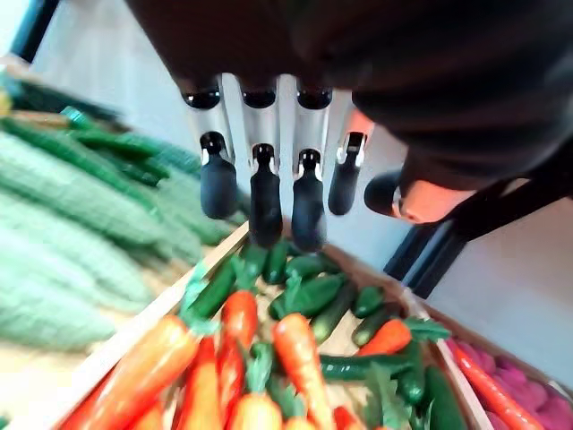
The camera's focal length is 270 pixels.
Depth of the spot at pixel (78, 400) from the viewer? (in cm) 14.3
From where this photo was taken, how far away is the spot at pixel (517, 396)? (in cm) 44.5
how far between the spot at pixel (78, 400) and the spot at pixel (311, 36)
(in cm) 19.9
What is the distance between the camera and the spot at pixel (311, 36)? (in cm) 5.7
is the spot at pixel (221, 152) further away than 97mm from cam Yes
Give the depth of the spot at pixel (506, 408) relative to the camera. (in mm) 355
